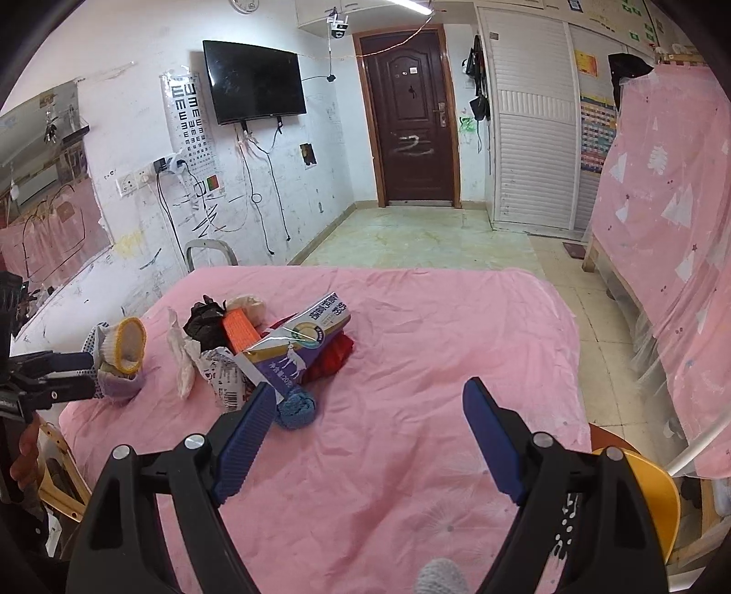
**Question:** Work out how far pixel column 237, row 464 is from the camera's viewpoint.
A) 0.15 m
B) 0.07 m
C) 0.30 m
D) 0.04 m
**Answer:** B

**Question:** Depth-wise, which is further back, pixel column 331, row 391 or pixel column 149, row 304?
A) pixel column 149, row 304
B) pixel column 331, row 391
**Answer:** A

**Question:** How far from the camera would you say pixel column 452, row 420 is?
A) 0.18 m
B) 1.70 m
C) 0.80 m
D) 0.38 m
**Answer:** A

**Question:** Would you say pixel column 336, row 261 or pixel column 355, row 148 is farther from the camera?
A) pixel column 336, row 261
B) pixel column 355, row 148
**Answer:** B

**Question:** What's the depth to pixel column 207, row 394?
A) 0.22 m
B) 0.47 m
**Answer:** A

